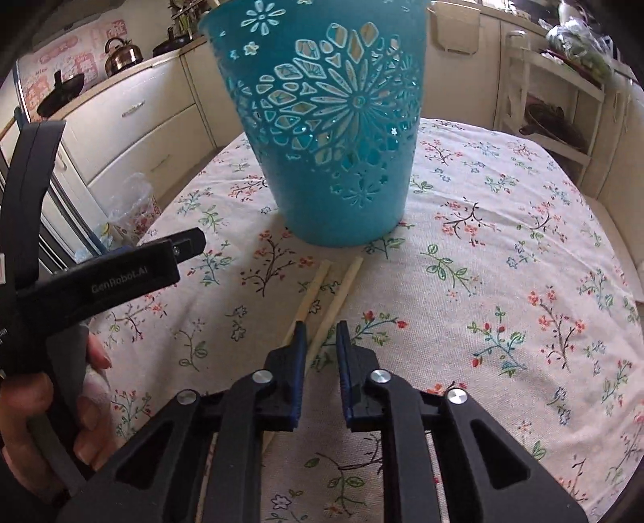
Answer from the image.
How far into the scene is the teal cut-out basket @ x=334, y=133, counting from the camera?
9.9 cm
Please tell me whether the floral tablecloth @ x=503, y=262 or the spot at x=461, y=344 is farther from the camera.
the floral tablecloth @ x=503, y=262
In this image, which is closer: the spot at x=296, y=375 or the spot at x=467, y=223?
the spot at x=296, y=375
